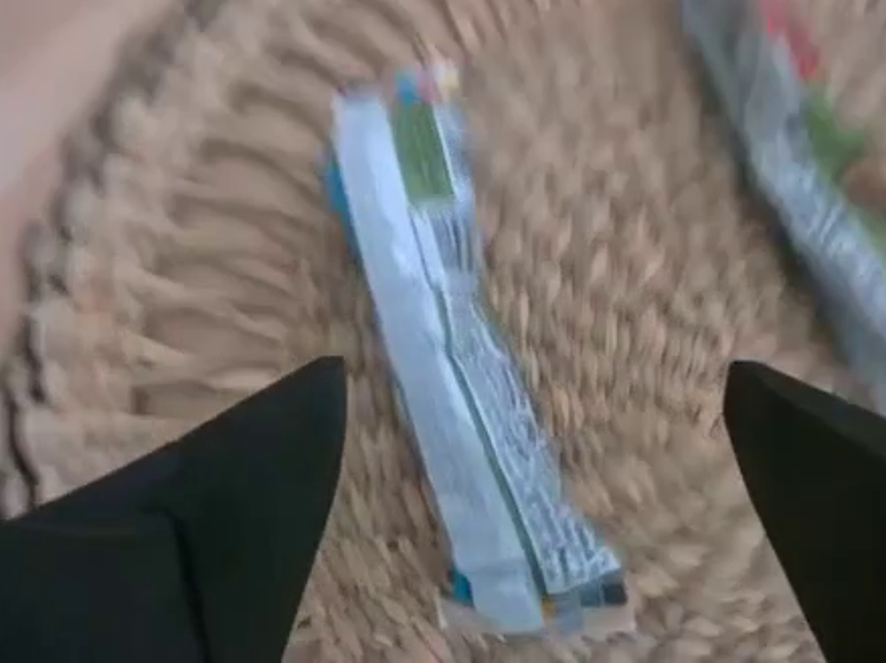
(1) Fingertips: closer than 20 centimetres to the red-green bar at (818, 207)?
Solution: Yes.
